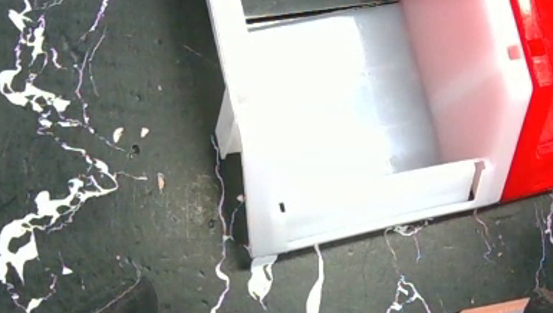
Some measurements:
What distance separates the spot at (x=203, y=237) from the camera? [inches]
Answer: 11.4 inches
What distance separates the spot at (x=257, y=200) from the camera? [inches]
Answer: 9.5 inches
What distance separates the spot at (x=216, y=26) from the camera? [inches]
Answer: 9.2 inches
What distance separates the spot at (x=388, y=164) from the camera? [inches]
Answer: 12.2 inches
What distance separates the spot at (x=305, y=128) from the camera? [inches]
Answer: 12.1 inches
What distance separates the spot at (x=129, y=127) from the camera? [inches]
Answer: 11.7 inches
